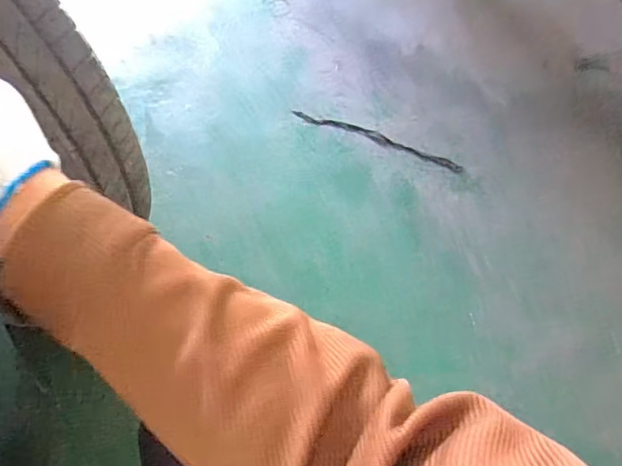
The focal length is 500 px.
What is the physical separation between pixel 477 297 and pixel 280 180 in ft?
1.442

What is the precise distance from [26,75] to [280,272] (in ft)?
1.854

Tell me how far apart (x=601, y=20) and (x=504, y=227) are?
2.378ft

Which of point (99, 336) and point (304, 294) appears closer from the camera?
point (99, 336)

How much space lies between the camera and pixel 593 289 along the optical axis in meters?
0.960

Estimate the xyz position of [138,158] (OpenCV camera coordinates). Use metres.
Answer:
(-0.209, -0.090, 0.603)

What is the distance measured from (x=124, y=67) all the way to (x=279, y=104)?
370 mm

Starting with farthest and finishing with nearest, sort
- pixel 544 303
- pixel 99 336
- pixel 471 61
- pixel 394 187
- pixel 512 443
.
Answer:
pixel 471 61 > pixel 394 187 > pixel 544 303 > pixel 99 336 > pixel 512 443

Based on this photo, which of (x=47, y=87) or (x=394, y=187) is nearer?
(x=47, y=87)

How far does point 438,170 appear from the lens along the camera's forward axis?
107.0 centimetres

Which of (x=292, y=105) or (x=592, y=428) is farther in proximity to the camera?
(x=292, y=105)

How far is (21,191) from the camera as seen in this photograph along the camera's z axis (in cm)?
26.9

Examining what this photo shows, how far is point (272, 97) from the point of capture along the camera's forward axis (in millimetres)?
1132

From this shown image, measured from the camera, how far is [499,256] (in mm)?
986

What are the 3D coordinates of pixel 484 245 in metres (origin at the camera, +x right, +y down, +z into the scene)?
(0.342, 0.024, 1.001)

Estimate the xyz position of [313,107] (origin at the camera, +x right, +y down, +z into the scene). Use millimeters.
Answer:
(5, -280, 1121)

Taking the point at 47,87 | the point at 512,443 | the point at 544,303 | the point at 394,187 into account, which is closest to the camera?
the point at 512,443

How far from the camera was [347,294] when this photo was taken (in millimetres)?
918

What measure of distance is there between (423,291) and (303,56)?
2.074ft

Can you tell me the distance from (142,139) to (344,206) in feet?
1.497

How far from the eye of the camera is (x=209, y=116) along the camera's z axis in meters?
1.093

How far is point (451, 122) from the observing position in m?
1.122

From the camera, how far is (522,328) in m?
0.913
